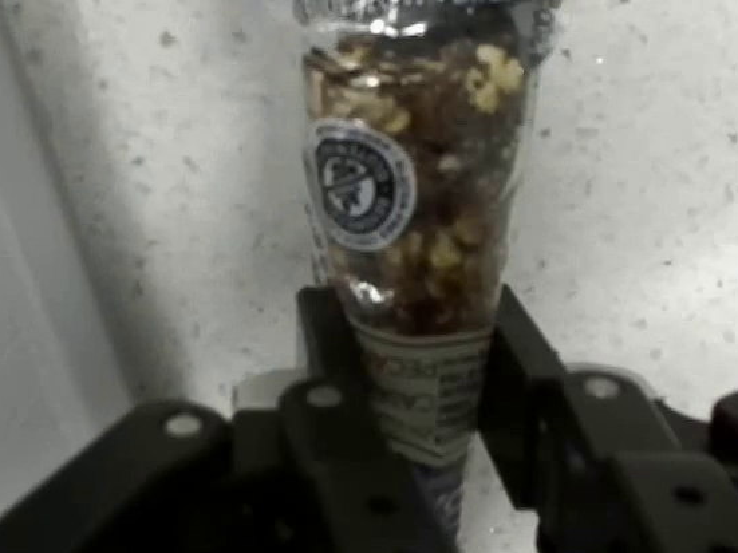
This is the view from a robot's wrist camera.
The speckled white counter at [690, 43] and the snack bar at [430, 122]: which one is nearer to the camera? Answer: The snack bar
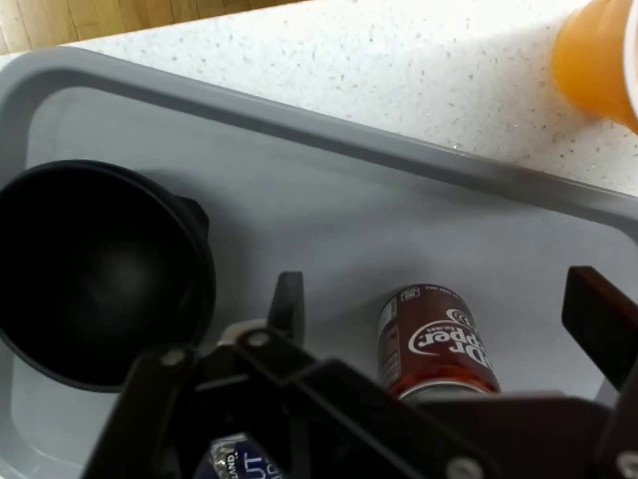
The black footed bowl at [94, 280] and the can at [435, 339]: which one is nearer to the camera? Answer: The can
